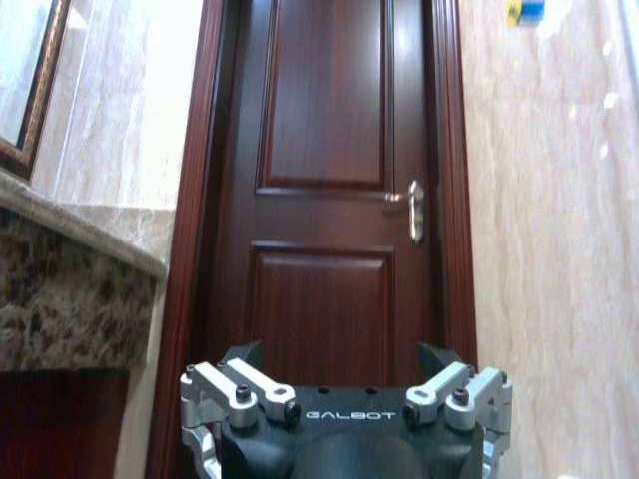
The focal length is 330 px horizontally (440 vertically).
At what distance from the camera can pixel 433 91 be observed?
1.015 meters

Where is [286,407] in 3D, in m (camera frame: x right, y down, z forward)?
(-0.017, 0.053, 0.140)

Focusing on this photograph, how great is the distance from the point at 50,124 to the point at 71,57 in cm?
19.8

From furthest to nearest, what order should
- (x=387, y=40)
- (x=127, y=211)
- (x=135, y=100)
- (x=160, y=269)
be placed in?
(x=387, y=40)
(x=135, y=100)
(x=127, y=211)
(x=160, y=269)

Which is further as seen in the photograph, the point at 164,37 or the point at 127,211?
the point at 164,37

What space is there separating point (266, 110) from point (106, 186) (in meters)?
0.526

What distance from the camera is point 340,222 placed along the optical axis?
1014 millimetres

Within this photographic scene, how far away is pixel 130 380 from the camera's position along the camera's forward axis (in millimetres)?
817

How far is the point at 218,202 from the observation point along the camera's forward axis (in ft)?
3.324

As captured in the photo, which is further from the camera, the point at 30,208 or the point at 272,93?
the point at 272,93

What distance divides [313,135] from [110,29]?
737 mm

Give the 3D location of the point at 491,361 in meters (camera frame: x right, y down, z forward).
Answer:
(0.420, 0.224, 0.812)

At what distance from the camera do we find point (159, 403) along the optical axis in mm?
802

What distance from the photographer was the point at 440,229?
92.4 cm

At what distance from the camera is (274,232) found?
1.016 metres

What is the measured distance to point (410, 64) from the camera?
3.668 feet

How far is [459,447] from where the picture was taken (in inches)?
5.13

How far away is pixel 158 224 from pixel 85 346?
13.46 inches

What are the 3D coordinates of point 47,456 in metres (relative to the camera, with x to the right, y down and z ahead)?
(-0.507, 0.292, 0.584)

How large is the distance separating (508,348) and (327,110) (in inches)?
29.96

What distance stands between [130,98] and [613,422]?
1.505 metres

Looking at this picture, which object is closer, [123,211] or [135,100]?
[123,211]

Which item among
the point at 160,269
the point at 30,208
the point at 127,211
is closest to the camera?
the point at 30,208
